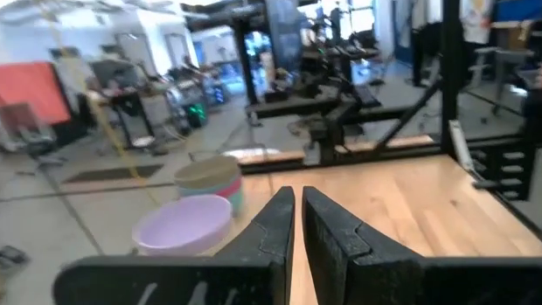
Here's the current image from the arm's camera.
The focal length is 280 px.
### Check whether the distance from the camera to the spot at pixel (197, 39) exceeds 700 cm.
no

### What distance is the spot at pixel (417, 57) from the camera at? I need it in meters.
3.281 m, roughly.

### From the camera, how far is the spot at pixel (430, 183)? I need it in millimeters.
Somewhere near 723 mm.

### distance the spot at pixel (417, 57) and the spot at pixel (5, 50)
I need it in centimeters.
The distance is about 573.1 cm.

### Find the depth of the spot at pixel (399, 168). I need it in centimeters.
That's 83.3 cm.

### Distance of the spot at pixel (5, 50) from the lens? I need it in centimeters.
Roughly 420.5 cm.

